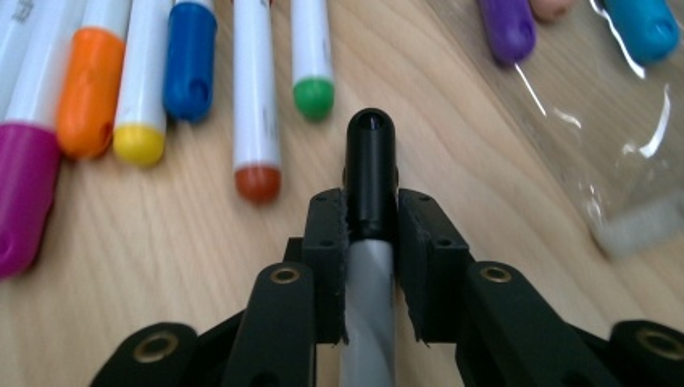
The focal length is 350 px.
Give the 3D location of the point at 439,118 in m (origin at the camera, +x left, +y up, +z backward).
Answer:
(-0.037, 0.029, -0.133)

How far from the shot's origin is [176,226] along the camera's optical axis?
114mm

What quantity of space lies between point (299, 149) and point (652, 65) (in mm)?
152

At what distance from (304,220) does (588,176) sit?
10.2cm

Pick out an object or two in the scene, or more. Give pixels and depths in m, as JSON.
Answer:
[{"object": "black-capped marker", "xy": [370, 158], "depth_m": 0.094}]

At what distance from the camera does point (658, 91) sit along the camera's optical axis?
14.1 centimetres

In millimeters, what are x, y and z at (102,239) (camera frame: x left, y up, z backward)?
(76, -15, -111)

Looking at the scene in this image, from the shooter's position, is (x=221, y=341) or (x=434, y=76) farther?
(x=434, y=76)

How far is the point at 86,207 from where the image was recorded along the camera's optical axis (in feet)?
0.378

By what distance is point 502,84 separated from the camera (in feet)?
0.460

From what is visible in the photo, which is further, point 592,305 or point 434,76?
point 434,76

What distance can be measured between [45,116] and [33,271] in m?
0.049

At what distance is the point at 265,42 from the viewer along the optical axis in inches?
5.05

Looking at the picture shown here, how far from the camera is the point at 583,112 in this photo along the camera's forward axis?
13.6 centimetres

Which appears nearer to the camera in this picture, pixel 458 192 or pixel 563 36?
pixel 458 192

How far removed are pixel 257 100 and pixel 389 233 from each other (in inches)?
2.52

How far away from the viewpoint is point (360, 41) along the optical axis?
0.484 ft

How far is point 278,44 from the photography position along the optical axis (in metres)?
0.145
